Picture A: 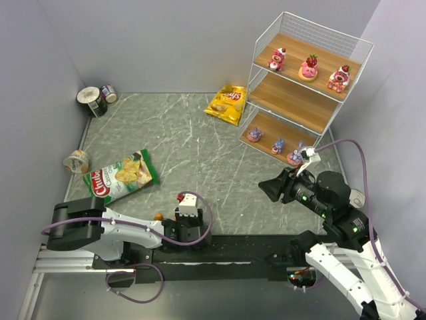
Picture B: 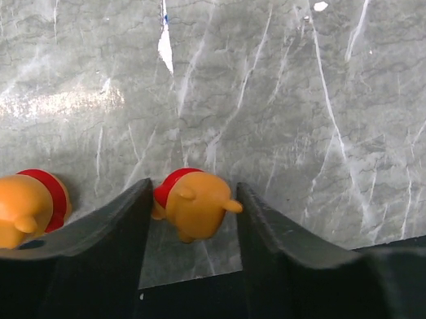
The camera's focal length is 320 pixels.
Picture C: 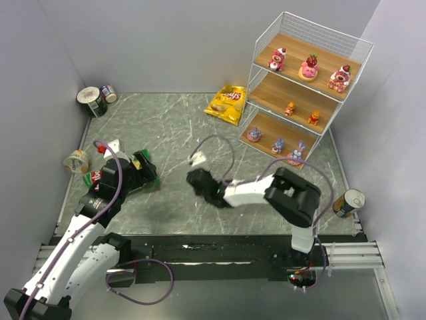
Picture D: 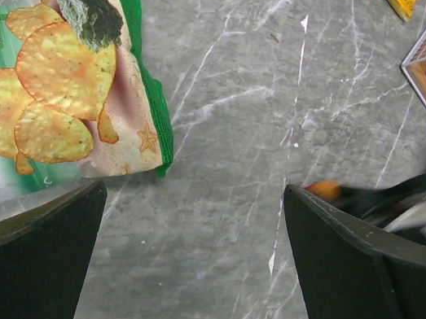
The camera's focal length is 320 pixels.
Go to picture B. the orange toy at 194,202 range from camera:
12 cm
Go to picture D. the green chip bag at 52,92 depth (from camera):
20 cm
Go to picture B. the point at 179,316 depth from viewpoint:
16 cm
